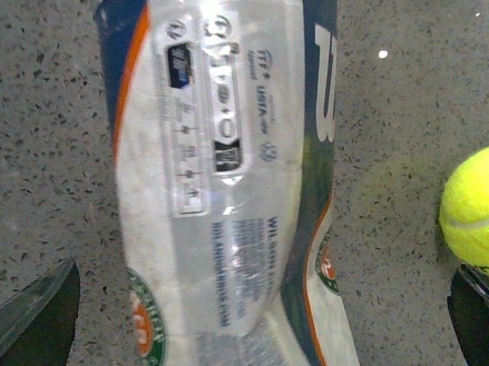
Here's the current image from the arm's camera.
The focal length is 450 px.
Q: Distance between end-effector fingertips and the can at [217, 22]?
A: 0.056 m.
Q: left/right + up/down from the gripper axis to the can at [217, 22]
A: Left by 0.009 m; up by 0.051 m.
